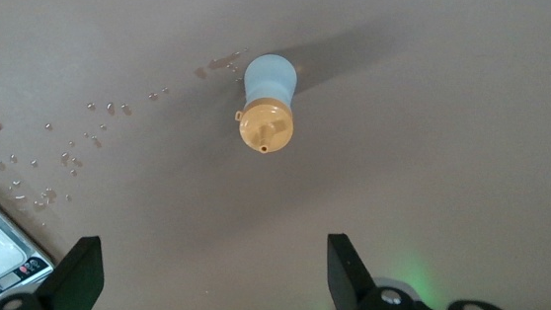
| fingertip distance (the bottle) | 0.22 meters |
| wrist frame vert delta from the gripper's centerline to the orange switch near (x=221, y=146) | can't see any orange switch |
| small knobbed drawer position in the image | not found |
